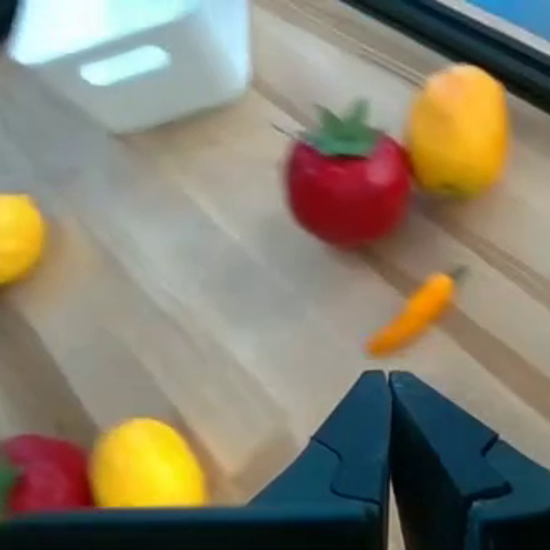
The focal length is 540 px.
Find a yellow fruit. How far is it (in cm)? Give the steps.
Position in the image: (145, 474)
Endpoints: (90, 464), (195, 461)
Apparent size = √((195 - 90)² + (464 - 461)²) = 105 px
True size ≈ 5.0 cm
Depth = focal length · true size / apparent size = 540 · 5.0 / 105 = 25.7 cm
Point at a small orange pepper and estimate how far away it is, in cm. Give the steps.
Position in the image: (427, 305)
Endpoints: (378, 356), (462, 266)
Apparent size = √((462 - 378)² + (356 - 266)²) = 123 px
True size ≈ 6.7 cm
Depth = focal length · true size / apparent size = 540 · 6.7 / 123 = 29.4 cm
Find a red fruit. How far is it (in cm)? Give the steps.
Position in the image: (345, 167)
Endpoints: (307, 134), (389, 231)
Apparent size = √((389 - 307)² + (231 - 134)²) = 127 px
True size ≈ 6.5 cm
Depth = focal length · true size / apparent size = 540 · 6.5 / 127 = 27.6 cm
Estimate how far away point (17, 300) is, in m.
0.37
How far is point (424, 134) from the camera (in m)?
0.28
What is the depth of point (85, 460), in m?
0.28
